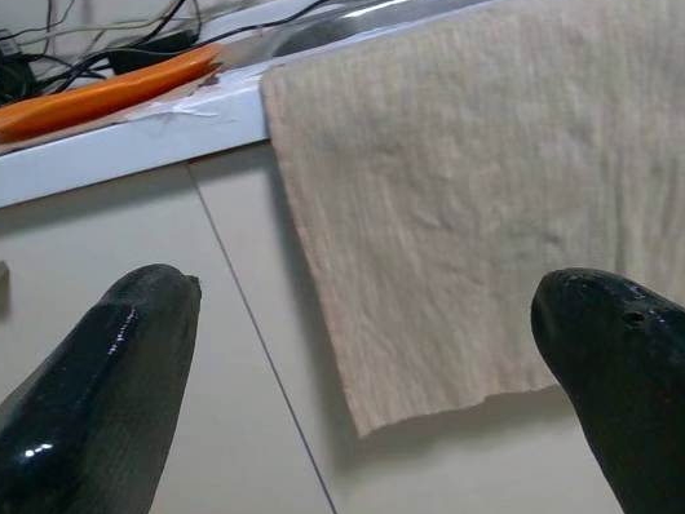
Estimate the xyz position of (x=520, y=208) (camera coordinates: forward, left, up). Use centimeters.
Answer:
(33.8, -11.5, 3.2)

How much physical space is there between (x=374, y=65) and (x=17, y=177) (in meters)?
0.263

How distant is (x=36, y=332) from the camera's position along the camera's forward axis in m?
0.454

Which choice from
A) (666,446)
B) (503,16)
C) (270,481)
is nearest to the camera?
(666,446)

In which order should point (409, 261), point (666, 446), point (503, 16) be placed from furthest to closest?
1. point (409, 261)
2. point (503, 16)
3. point (666, 446)

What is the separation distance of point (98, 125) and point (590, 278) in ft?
1.131

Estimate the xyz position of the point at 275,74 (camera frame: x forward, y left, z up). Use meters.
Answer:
(0.330, 0.044, 0.118)

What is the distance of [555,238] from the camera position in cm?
34.7

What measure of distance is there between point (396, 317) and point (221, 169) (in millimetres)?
165

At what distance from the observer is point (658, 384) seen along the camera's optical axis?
70mm

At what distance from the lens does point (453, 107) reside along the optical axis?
0.314 m

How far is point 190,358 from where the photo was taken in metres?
0.097

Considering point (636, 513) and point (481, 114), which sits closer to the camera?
point (636, 513)

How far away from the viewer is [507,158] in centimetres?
32.4

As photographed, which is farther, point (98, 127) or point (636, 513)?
point (98, 127)

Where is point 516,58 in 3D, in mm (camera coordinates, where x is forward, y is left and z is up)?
(303, -102, 117)

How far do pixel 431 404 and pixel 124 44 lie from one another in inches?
29.92

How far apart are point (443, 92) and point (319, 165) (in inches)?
3.51

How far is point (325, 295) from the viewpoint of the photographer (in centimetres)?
37.2

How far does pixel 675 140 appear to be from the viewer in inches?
12.46

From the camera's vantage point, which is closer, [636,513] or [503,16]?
[636,513]

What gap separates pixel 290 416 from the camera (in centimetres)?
50.1

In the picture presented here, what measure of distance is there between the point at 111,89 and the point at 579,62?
328 millimetres
